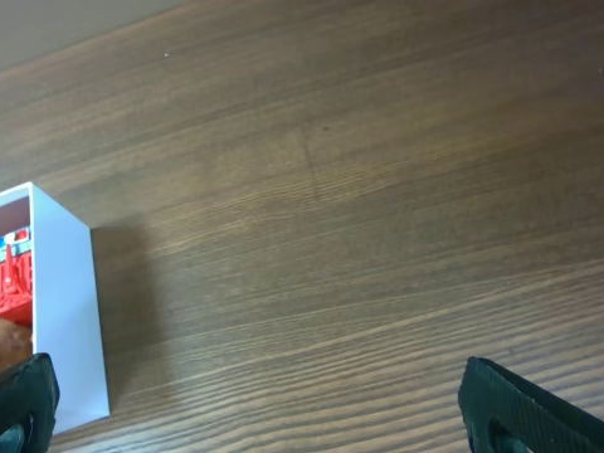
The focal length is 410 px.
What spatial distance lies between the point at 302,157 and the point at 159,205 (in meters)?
0.16

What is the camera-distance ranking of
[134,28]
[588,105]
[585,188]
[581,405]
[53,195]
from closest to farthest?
[581,405], [585,188], [588,105], [53,195], [134,28]

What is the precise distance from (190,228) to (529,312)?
29.5cm

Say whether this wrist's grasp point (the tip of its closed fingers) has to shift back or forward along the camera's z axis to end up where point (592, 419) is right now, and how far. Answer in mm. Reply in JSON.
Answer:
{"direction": "back", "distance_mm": 24}

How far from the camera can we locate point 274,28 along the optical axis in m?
0.52

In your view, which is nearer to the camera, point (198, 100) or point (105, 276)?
point (105, 276)

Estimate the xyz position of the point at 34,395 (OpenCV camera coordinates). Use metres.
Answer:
(-0.056, 0.036, 0.080)

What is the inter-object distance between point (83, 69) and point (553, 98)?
559mm

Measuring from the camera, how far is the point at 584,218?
1.154 ft

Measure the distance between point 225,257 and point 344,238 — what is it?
4.30 inches

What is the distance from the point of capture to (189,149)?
44.1 cm

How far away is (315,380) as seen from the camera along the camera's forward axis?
1.041 feet

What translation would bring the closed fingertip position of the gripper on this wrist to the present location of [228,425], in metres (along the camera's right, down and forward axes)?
(-0.047, 0.119, 0.214)

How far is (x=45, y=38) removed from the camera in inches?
21.26

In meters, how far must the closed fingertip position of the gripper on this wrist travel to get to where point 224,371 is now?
0.25

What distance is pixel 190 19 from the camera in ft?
1.79

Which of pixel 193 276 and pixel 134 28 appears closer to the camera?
pixel 193 276

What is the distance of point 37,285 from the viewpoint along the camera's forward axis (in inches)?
11.12

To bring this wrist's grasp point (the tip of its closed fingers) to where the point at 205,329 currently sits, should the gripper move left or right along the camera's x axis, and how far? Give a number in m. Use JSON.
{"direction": "left", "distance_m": 0.074}

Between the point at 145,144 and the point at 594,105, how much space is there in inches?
17.81

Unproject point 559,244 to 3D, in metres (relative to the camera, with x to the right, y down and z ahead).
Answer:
(0.204, 0.015, 0.344)

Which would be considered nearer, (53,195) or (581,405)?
(581,405)

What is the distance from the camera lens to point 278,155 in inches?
16.59

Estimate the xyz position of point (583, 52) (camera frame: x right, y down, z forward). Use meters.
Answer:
(0.278, -0.174, 0.432)

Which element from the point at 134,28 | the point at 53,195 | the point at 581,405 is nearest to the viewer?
the point at 581,405

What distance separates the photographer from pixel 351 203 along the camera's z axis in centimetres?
38.4

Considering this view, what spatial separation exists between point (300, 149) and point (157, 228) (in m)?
0.17
